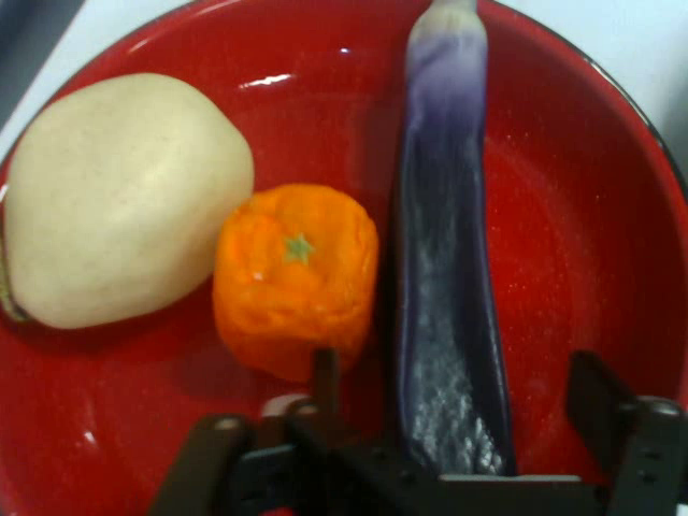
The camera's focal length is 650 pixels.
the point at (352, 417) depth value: 22.4 cm
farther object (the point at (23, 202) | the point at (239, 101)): the point at (239, 101)
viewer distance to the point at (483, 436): 18.4 cm
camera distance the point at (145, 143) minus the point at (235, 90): -6.5 cm
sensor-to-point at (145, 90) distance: 21.5 cm
